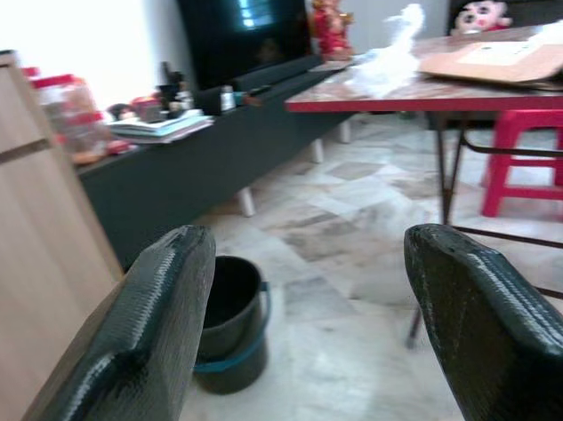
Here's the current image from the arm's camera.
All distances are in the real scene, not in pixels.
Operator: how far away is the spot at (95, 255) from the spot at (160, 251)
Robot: about 963 millimetres
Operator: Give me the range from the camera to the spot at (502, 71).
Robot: about 517 millimetres
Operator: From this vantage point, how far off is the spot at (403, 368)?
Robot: about 936 millimetres
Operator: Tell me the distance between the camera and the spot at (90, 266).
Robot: about 913 millimetres
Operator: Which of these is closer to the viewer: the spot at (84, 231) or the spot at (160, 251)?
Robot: the spot at (160, 251)
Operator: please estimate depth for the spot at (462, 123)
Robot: about 951 millimetres
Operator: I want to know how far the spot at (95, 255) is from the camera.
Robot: about 920 millimetres
